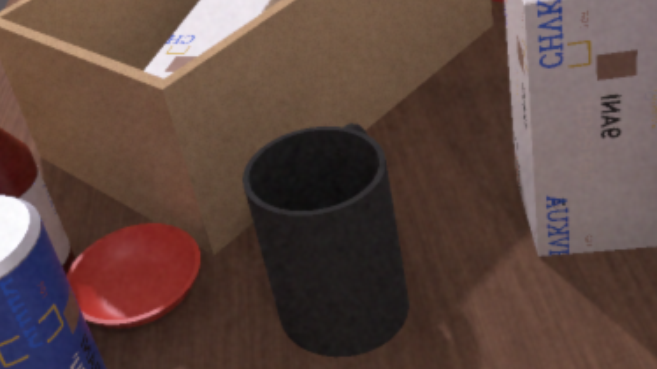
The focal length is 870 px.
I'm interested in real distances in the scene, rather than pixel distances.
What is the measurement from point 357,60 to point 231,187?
0.125 meters

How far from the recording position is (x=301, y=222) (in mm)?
401

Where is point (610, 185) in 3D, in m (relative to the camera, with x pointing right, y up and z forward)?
(0.136, 0.001, 0.461)

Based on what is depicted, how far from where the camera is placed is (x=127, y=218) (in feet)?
1.867

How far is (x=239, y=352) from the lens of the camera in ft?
1.531

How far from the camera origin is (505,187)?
540 millimetres

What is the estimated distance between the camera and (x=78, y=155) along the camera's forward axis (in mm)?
590

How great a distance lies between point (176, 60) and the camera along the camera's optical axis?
1.887 feet

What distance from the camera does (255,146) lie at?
52.6 cm

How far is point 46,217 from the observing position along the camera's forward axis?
49.9cm

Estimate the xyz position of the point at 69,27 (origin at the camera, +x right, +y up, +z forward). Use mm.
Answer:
(-190, 115, 618)

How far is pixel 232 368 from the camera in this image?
45.9cm

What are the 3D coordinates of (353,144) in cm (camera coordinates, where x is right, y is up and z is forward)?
(1.2, 2.0, 44.7)
